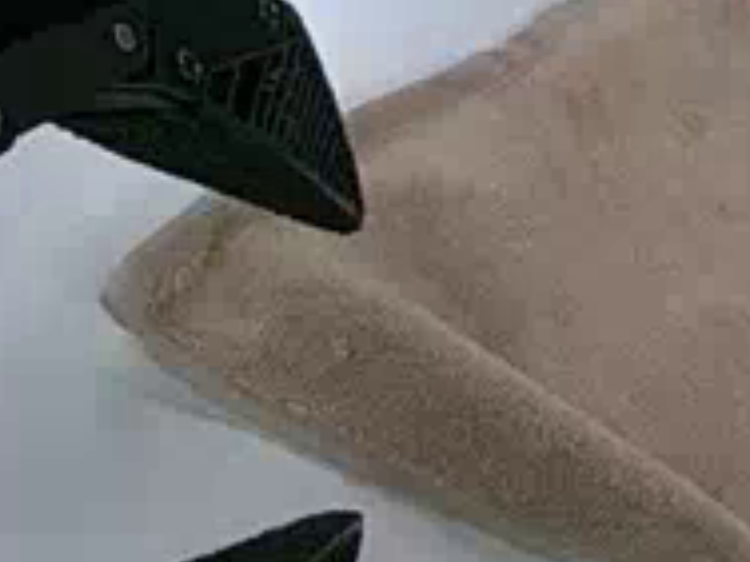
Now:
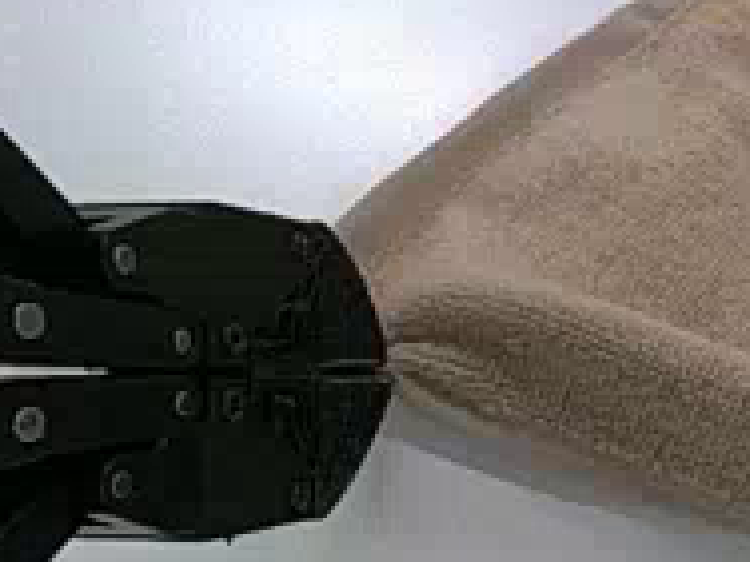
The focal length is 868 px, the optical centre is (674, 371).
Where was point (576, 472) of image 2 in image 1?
[317, 433]
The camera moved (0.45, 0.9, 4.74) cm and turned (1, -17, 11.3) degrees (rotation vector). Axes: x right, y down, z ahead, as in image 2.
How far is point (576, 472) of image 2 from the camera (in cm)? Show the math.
Same point in image 1: (317, 433)
Lens distortion: small
Corrected for the turn = (317, 433) rotated by (-1, 17, -11.3) degrees = (609, 483)
Disparity in x = 609 - 576 = 33 px
Pixels from centre = 609 - 674 = -65 px
Depth = (focal length * move right - pixels from centre * move ahead) / disparity = (868 * 0.45 - (-65) * 4.74) / 33 = (390.6 - (-308.1)) / 33 = 698.7 / 33 = 21.2 cm
